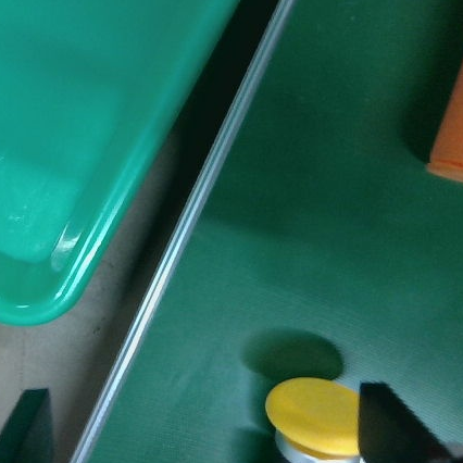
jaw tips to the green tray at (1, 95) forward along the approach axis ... 75 mm
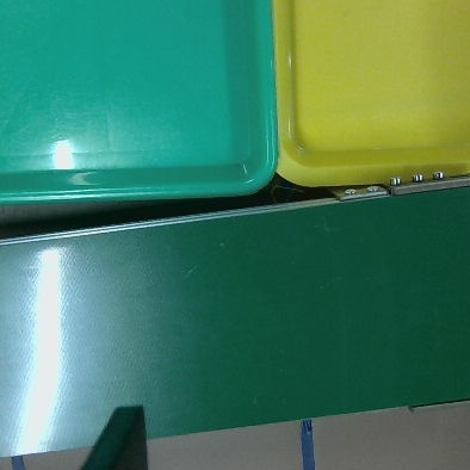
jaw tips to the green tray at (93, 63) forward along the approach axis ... 264 mm
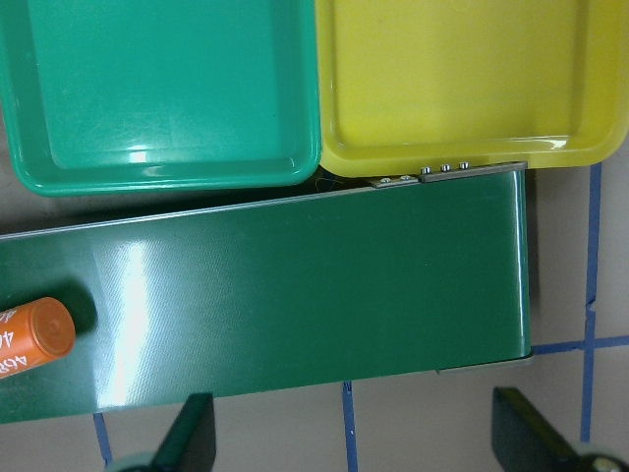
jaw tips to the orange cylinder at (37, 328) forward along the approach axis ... 165 mm
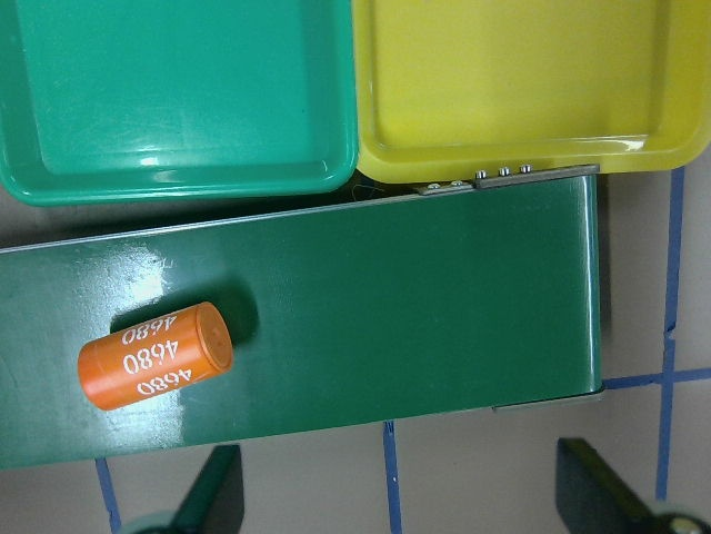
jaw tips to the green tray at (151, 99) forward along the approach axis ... 225 mm
